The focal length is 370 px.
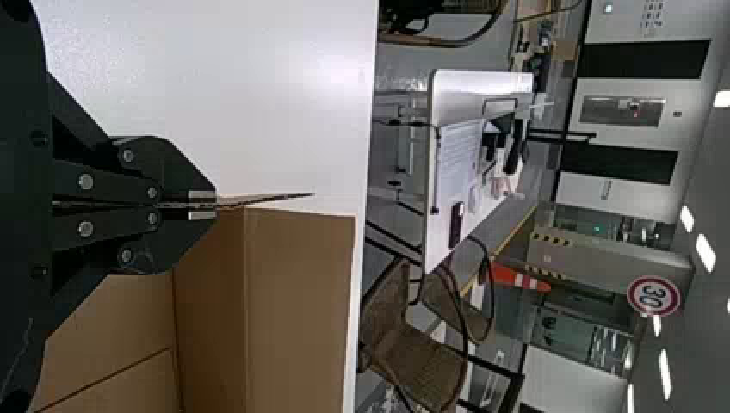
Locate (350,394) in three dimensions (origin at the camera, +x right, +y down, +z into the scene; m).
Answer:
(-0.026, 0.331, 0.645)

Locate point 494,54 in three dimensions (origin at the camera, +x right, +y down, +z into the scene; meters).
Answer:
(1.290, -1.507, 3.695)

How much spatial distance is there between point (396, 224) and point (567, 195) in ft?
26.20

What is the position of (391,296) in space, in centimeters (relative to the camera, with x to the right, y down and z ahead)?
(11.5, 40.3, 163.4)

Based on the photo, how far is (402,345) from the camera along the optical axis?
5.654 feet

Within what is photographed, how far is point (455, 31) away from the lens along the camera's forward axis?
9.579ft

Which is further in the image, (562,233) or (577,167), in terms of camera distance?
(577,167)

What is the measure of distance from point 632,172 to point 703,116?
159.5 cm

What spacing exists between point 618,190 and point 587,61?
3.03 meters

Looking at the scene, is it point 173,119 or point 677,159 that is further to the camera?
point 677,159

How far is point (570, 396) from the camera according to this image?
810.8 centimetres

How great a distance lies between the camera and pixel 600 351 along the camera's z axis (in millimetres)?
8463

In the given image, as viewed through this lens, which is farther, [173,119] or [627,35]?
[627,35]

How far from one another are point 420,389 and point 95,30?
1.68 m

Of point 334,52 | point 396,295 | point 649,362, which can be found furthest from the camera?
point 649,362

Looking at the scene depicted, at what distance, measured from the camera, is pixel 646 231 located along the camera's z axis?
8287 mm

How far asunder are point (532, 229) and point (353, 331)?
8480mm

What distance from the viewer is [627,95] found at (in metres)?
8.13

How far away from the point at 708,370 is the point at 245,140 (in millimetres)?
6656

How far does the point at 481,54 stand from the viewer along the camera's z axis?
11.064ft

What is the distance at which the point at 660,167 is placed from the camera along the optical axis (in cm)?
802.1

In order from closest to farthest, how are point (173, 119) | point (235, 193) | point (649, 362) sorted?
point (173, 119) → point (235, 193) → point (649, 362)

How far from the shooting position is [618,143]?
8355 millimetres
